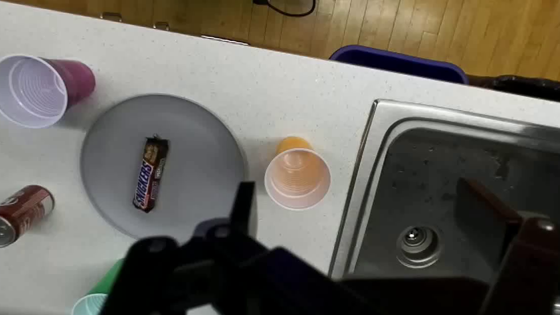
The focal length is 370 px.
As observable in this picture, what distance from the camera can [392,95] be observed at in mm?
581

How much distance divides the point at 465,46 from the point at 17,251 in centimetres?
150.4

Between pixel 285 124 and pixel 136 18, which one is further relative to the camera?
pixel 136 18

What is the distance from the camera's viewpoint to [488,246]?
12.9cm

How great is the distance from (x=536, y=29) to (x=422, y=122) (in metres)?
1.152

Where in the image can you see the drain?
(415, 240)

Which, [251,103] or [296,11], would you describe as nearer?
[251,103]

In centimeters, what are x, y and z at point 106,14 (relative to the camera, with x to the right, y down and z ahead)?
(-62.3, -51.4, 132.8)

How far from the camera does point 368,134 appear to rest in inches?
23.63

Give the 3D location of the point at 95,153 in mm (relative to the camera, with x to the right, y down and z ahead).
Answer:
(-297, -7, 599)

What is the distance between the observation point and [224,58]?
0.559m

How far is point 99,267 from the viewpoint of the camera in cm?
67.6

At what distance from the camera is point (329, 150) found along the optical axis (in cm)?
61.0

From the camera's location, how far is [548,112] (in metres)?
0.595

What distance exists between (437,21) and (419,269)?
1.032 meters

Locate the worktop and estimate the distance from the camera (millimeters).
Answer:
(284, 96), 579 millimeters

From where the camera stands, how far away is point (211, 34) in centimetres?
136.5

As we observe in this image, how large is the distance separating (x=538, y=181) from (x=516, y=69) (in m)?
0.992

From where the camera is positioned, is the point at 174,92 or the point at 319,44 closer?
the point at 174,92
